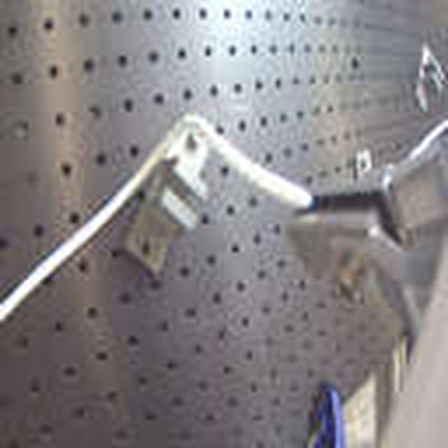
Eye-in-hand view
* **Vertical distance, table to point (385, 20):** 0.0 cm
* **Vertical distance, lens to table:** 23.8 cm
